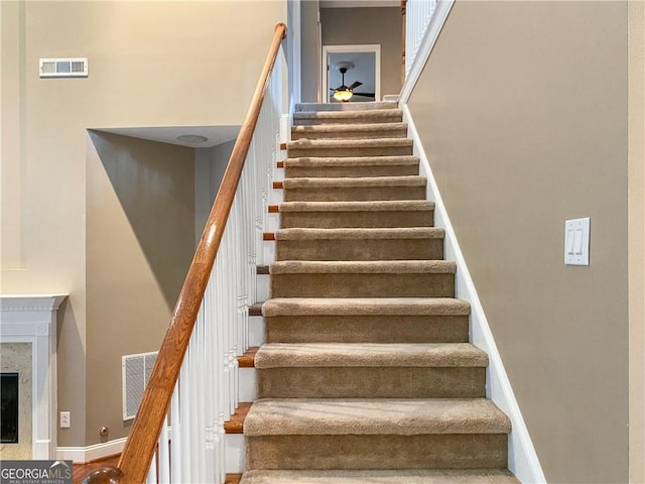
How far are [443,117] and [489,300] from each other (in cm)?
112

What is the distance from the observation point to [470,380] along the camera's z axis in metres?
1.73

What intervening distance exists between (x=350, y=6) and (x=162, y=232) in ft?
15.1

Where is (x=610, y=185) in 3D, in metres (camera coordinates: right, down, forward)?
(0.64, -0.13, 0.98)

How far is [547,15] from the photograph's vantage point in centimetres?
125

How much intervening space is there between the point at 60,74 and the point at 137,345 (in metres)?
2.32

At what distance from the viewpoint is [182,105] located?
11.6 feet

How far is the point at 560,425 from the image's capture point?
1.23 meters

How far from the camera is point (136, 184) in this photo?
3986 mm

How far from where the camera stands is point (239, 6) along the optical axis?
3541 mm

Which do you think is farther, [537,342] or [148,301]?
[148,301]

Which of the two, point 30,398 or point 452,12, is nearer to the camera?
point 452,12

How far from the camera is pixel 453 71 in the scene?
7.31ft

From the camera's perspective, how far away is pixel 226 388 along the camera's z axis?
60.6 inches

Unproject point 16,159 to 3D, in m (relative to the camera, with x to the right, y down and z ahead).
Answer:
(-2.47, -0.66, 3.59)

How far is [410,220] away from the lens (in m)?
2.56

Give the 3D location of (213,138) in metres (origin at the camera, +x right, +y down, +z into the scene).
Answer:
(-0.98, -0.93, 3.98)

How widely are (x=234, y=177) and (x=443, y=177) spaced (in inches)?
50.5

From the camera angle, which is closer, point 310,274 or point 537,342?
point 537,342

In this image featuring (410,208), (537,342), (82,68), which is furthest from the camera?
(82,68)

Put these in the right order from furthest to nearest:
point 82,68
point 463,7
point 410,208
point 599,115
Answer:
point 82,68
point 410,208
point 463,7
point 599,115

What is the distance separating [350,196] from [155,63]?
79.4 inches

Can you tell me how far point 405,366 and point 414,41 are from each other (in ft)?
8.56
